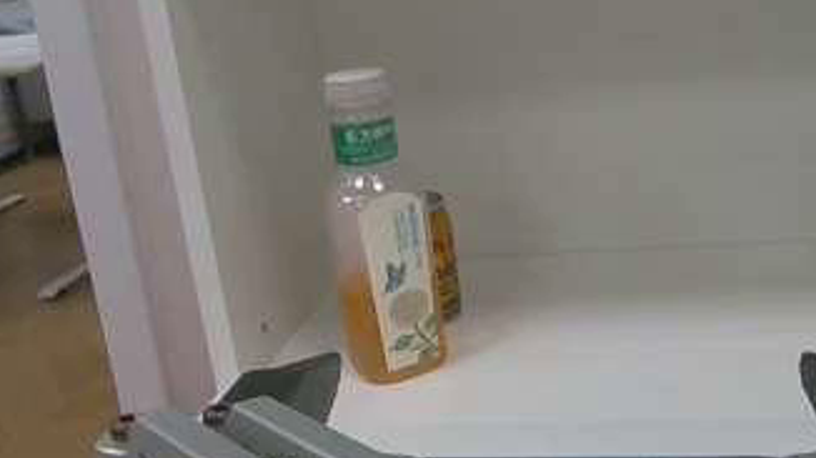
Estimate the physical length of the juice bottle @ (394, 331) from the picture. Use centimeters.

~20.2 centimeters

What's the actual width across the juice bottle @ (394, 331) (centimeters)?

~6.0 centimeters

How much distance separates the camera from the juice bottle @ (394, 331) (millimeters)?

~637 millimeters

